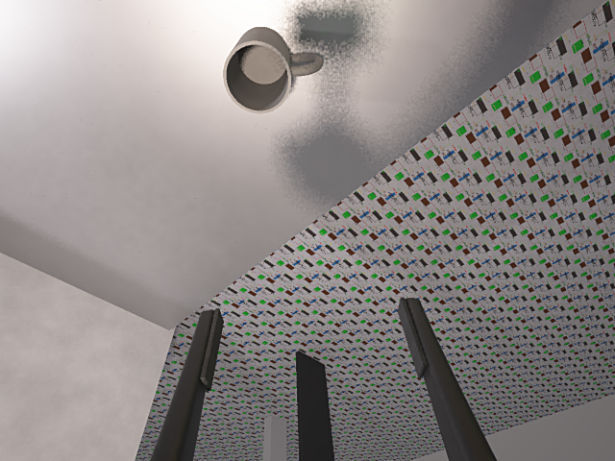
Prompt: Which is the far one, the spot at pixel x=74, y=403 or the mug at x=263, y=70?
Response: the spot at pixel x=74, y=403

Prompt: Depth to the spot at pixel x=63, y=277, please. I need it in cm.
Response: 62.4 centimetres

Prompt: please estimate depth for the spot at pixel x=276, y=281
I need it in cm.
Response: 194.8 centimetres

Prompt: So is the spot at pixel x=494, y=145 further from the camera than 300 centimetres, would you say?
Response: no

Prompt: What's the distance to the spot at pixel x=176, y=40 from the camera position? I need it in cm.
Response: 39.4 centimetres

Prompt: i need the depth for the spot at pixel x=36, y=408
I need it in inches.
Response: 19.6 inches

